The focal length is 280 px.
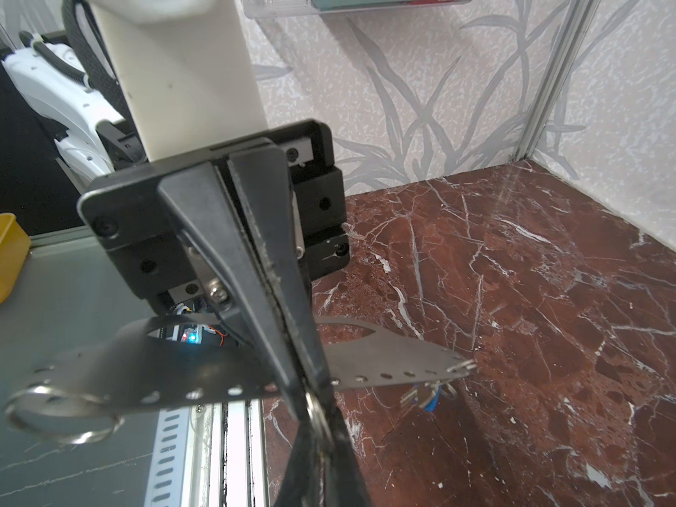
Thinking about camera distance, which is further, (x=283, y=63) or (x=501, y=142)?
(x=501, y=142)

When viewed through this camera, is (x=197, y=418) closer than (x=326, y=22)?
Yes

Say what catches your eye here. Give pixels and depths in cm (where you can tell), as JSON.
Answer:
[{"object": "keyring", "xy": [134, 364]}, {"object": "blue key", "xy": [436, 399], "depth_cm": 36.1}, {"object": "plain split ring", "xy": [58, 412]}, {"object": "small metal ring", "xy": [311, 406]}]

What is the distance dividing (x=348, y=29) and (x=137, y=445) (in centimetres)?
68.7

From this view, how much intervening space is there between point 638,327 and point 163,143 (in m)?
0.60

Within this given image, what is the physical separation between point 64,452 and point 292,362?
1.513ft

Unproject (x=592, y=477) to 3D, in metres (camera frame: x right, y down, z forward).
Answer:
(0.261, 0.216, 0.312)

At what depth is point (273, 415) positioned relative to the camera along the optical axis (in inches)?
13.91

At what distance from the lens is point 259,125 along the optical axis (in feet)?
0.41

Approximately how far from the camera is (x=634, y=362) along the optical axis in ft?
1.29

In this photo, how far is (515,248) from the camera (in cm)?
54.1

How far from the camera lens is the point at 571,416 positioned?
35.0cm

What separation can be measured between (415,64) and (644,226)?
1.717ft

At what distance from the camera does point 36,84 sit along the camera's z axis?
0.25m

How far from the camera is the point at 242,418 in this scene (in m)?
0.35

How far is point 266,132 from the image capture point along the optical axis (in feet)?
0.41

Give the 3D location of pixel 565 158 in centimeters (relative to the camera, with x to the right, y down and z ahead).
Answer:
(52.6, -20.7, 70.8)

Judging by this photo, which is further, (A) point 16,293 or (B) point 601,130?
(B) point 601,130
